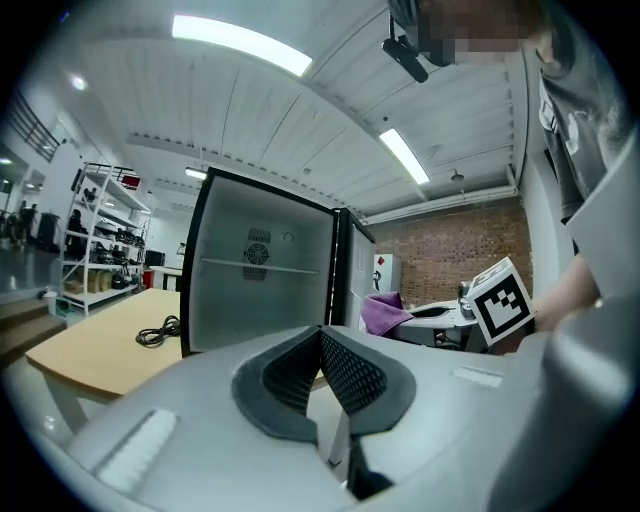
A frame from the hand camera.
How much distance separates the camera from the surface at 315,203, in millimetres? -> roughly 471 mm
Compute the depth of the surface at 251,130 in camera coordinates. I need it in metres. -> roughly 1.718 m
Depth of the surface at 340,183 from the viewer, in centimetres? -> roughly 298.0 cm
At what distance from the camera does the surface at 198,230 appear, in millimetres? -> roughly 282 mm
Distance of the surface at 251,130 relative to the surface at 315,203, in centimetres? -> roughly 226.6 cm
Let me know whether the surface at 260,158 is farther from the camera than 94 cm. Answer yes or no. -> yes
